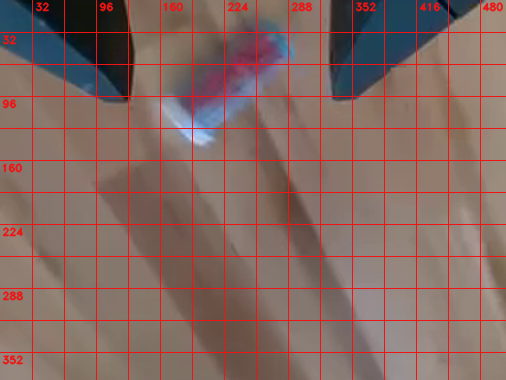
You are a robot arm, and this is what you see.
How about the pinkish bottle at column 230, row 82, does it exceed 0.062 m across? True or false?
False.

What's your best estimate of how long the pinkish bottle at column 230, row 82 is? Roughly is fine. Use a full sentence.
In real life, the pinkish bottle at column 230, row 82 is about 0.06 m long.

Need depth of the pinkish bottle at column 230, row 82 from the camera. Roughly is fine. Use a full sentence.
In camera coordinates, the pinkish bottle at column 230, row 82 has a depth of 0.29 m.

